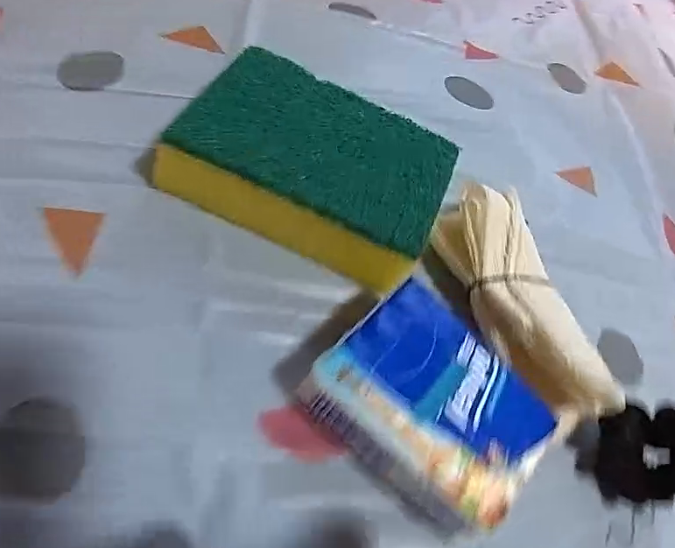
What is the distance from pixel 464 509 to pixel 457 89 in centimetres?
23.7

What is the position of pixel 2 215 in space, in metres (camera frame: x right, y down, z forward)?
(-0.123, -0.029, 0.172)

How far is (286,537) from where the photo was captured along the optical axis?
0.143m

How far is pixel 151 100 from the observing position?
221 millimetres

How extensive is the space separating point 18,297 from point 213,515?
0.097 metres

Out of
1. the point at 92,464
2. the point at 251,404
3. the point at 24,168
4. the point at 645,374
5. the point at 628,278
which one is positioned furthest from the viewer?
the point at 628,278

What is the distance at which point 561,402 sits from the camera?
180 millimetres

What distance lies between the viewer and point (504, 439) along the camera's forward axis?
0.511 ft

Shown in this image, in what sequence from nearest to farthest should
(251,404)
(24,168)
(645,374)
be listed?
(251,404)
(24,168)
(645,374)

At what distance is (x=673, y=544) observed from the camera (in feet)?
0.601

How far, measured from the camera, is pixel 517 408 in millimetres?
164

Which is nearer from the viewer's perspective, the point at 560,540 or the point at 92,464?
the point at 92,464

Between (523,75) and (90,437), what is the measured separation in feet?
1.064

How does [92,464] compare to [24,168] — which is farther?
[24,168]

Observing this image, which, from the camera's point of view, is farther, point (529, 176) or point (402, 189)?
point (529, 176)

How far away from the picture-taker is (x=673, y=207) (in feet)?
0.998

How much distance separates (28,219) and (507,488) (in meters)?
0.189

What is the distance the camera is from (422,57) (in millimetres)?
306

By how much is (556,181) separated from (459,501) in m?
0.201

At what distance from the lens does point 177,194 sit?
19.5 cm

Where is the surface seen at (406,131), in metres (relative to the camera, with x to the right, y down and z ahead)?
(0.027, -0.059, 0.213)

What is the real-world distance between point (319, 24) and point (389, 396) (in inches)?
9.31

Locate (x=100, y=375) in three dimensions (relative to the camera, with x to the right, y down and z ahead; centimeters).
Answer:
(-7.4, 2.7, 15.3)
